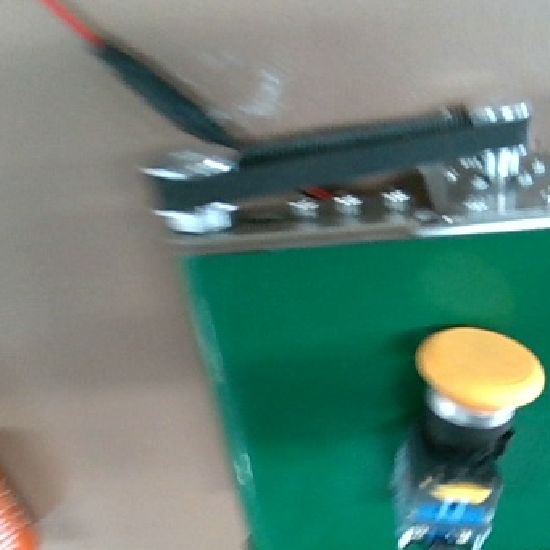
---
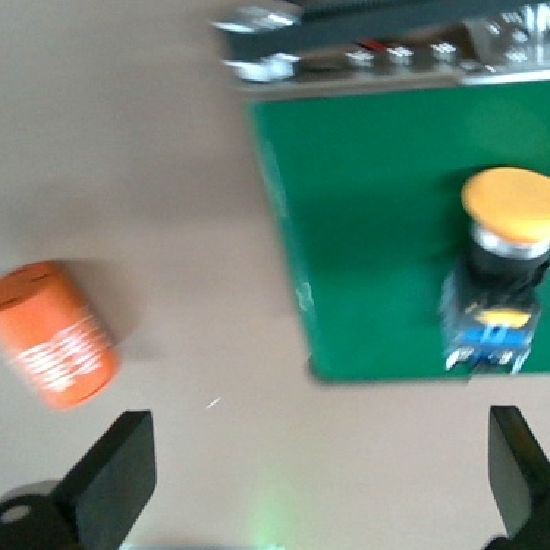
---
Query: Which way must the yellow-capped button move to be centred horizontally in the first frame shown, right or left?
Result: left
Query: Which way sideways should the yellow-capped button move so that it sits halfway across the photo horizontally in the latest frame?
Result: left
